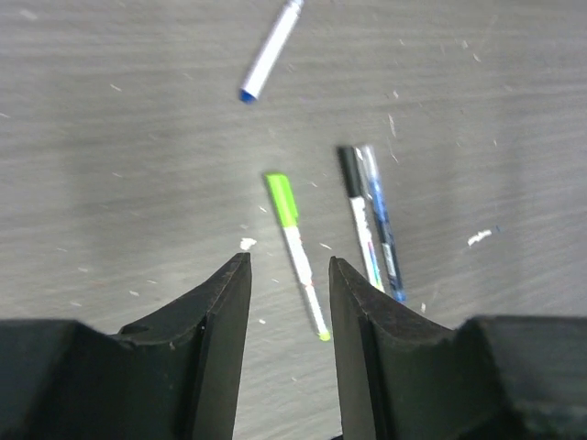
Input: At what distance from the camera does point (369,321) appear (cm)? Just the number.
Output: 8.0
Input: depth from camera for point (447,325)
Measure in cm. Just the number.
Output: 35.3
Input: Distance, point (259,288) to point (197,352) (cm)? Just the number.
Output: 20.7
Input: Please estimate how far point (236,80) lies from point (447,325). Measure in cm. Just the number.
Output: 29.7
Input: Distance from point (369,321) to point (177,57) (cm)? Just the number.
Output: 21.6
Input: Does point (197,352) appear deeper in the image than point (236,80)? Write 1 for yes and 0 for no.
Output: 0
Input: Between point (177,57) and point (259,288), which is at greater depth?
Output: point (259,288)
